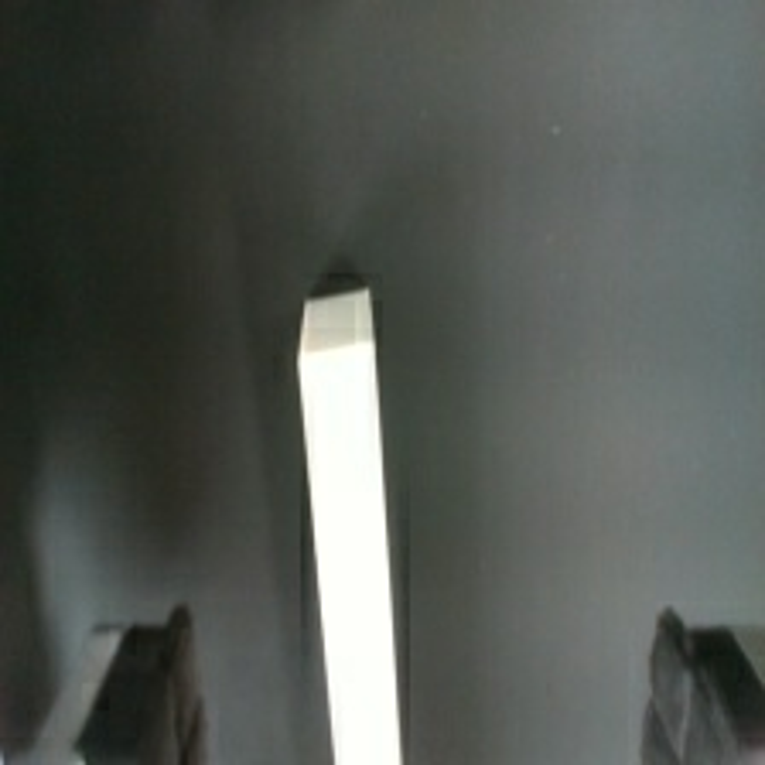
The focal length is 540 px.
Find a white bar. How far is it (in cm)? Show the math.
Position in the image: (339, 370)
Edges: (315, 532), (383, 527)
Span in pixels = sqrt((383 - 315)^2 + (532 - 527)^2) = 68 px
Real span ≈ 2.0 cm
Depth = focal length * real span / span in pixels = 540 * 2.0 / 68 = 15.9 cm
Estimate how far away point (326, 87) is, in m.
0.16
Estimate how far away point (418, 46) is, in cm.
16.1
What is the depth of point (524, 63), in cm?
16.5
